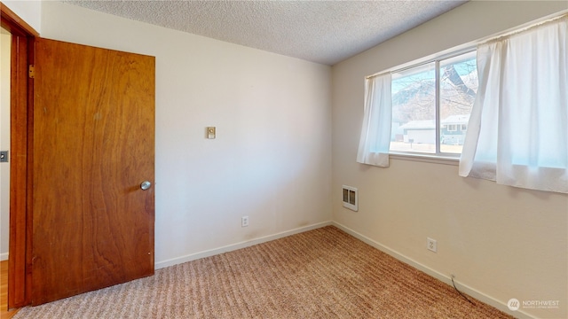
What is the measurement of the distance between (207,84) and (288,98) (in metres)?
1.05

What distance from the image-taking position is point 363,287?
1.98 metres

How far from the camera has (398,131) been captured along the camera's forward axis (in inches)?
101

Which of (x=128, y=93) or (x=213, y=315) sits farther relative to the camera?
(x=128, y=93)

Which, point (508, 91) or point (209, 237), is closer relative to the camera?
point (508, 91)

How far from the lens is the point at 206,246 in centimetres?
254

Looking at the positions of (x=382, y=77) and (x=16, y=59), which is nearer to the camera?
(x=16, y=59)

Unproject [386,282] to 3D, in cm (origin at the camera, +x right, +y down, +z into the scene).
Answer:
(92, 111, 206)

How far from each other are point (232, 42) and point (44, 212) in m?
2.27

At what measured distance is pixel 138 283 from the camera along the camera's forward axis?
201 centimetres

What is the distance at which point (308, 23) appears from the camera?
216cm

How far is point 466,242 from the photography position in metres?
1.91

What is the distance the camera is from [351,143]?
3070mm

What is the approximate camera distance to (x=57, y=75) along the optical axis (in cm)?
175

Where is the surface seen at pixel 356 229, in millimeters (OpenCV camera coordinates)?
(953, 929, 3014)

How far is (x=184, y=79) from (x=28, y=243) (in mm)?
1819

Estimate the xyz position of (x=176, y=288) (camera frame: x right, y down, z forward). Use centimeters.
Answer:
(-93, 111, 197)

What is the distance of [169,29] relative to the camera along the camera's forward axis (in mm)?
2264

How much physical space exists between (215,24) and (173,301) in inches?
96.6

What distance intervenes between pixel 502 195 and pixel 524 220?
0.64 feet

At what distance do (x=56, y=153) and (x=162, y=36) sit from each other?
1376 mm
